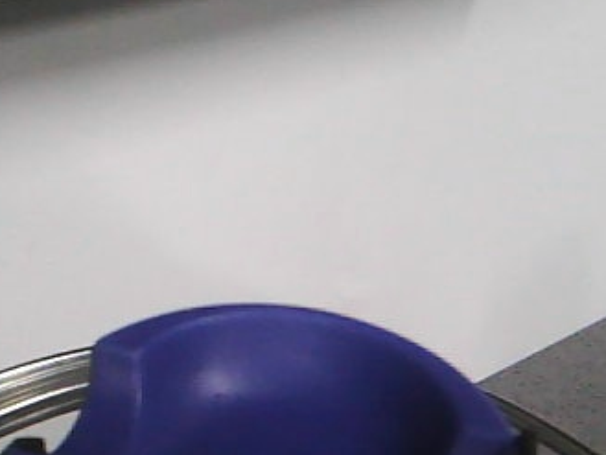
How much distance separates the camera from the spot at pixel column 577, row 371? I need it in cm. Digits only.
57.2
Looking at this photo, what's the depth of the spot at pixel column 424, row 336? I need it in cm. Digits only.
54.2
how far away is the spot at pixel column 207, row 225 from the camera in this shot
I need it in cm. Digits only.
42.4
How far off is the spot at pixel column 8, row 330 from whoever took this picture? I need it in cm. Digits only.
37.9
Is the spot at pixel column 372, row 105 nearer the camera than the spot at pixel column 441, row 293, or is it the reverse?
spot at pixel column 372, row 105
